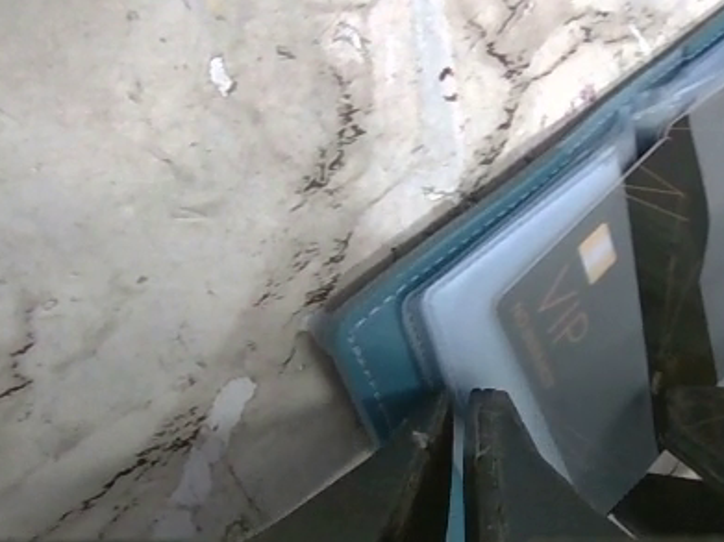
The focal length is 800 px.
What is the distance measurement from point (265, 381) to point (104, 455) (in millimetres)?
26

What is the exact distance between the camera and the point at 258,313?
12.7cm

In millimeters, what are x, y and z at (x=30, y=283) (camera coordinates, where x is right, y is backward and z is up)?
(-40, -106, -2)

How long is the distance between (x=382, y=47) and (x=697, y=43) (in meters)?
0.085

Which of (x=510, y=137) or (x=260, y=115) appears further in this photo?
(x=510, y=137)

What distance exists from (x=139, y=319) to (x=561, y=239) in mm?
81

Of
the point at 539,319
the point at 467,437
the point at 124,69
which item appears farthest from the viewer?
the point at 539,319

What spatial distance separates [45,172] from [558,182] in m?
0.091

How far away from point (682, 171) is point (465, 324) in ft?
0.226

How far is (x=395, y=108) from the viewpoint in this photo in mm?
130

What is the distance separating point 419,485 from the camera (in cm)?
9.7

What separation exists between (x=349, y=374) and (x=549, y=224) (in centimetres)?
4.9

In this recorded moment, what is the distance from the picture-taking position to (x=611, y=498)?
0.195m

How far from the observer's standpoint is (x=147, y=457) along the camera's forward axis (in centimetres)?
12.3

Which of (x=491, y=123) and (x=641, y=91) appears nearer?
(x=491, y=123)

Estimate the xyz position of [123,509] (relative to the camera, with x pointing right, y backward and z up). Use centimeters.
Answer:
(-3.4, -12.4, -3.5)

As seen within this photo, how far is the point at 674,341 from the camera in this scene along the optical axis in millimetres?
192

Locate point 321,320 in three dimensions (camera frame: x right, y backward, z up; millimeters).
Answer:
(-6, -135, -8)

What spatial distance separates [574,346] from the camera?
0.552ft

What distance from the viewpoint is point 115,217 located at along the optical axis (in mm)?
109

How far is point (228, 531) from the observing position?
0.137 meters

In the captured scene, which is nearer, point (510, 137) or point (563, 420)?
point (510, 137)

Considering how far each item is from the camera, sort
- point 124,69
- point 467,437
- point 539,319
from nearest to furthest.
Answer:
point 124,69 < point 467,437 < point 539,319
